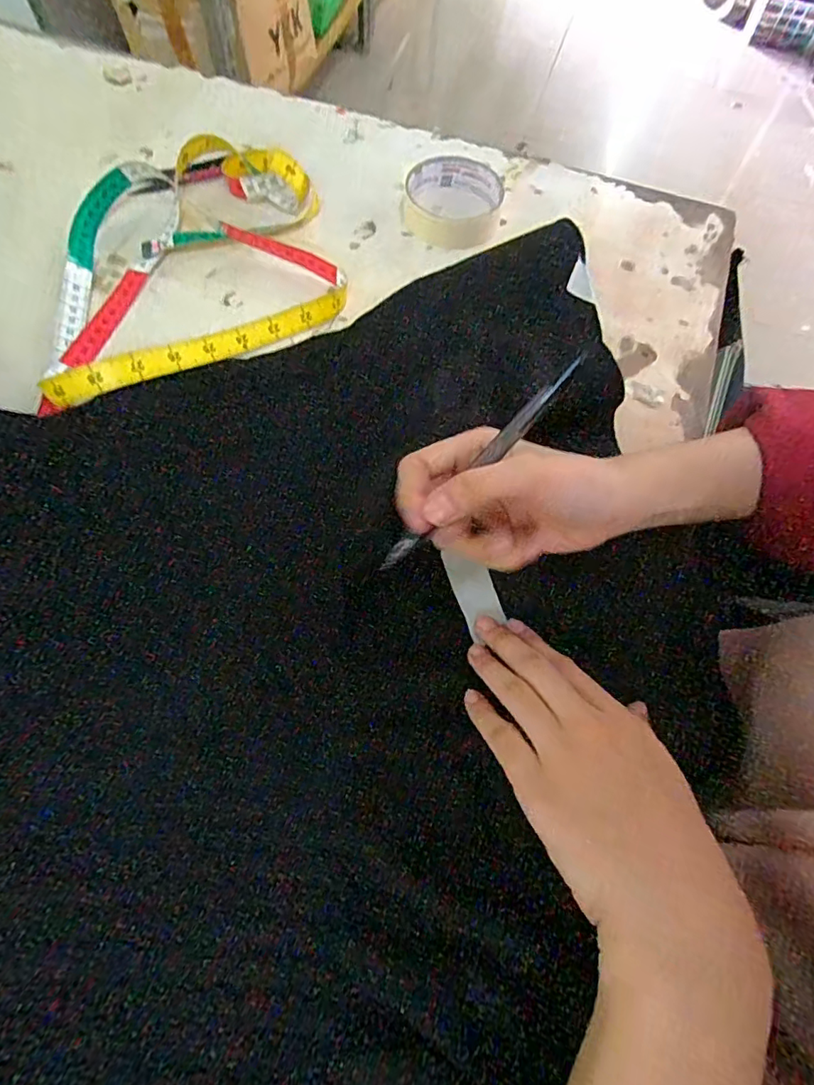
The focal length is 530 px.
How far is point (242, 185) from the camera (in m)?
0.38
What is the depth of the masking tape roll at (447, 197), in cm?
44.9
